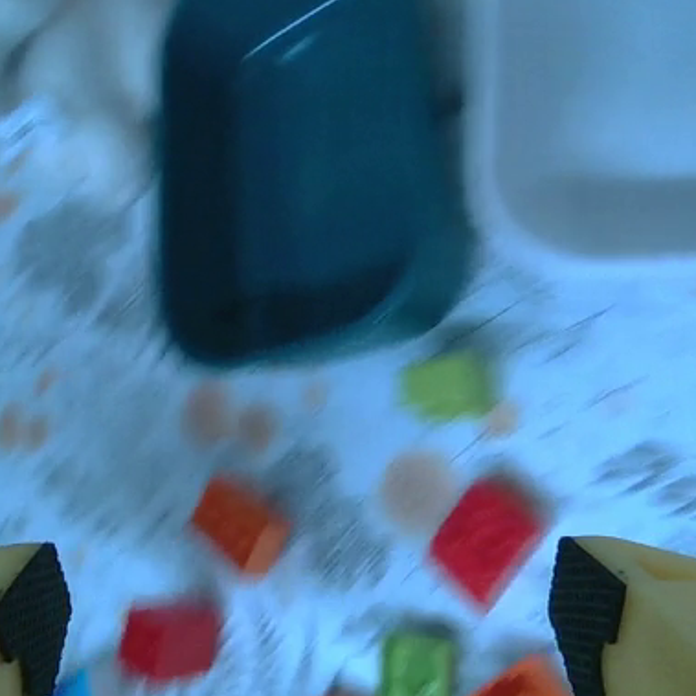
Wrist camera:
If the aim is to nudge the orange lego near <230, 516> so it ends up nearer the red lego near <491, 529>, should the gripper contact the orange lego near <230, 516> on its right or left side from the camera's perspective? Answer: Left
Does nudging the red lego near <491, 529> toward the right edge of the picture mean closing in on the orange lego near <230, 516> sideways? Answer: No
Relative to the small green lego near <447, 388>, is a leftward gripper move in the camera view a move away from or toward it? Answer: Away from
